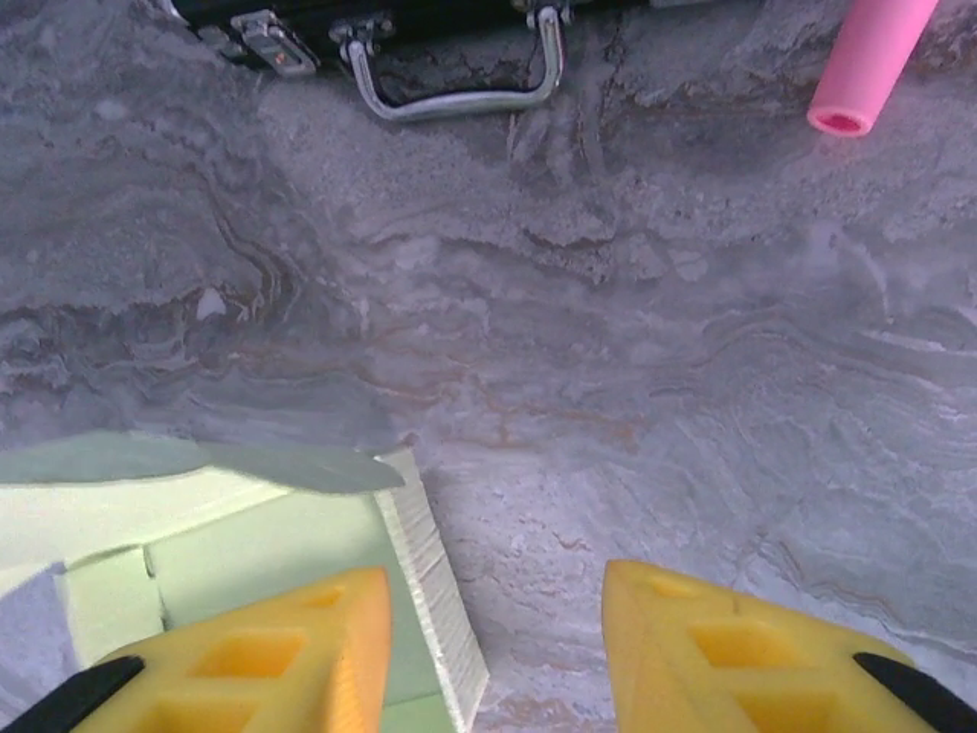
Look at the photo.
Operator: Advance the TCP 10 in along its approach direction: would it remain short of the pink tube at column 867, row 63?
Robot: No.
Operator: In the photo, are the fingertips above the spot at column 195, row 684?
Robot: Yes.
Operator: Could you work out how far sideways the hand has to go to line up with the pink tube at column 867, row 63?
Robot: Right: 0.126 m.
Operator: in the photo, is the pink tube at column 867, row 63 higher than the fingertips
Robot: Yes.
